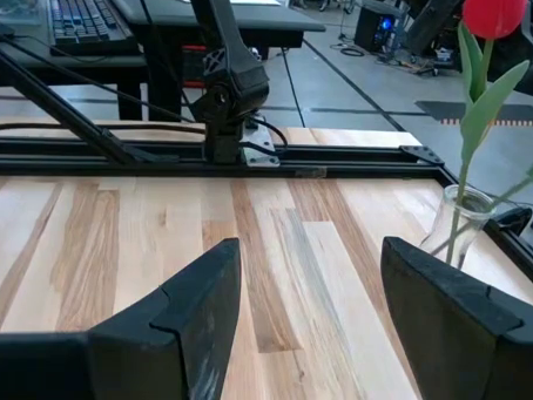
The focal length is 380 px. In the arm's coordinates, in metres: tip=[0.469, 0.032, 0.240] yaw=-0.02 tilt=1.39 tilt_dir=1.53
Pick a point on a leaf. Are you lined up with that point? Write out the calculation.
Leaf: at (480, 114)
Where the gripper would land if it went straight down: below the picture
Error right in the picture ≈ 0.130 m
Error up in the picture ≈ 0.165 m
Picture right, in the arm's axes = (cos(yaw), sin(yaw)) = (cos(-0.02), sin(-0.02)) = (1.000, -0.020)
Picture up, in the arm's axes = (-sin(yaw), cos(yaw)) = (0.020, 1.000)
Move = error right × picture right + error up × picture up = 0.130 × (1.000, -0.020) + 0.165 × (0.020, 1.000) = (0.133, 0.162) m
Target = tip + move = (0.469, 0.032) + (0.133, 0.162) = (0.602, 0.194) m
Length of the move = √(0.133² + 0.162²) = 0.210 m
Lined up (within 0.02 m)? 0.210 ≥ 0.02, so no
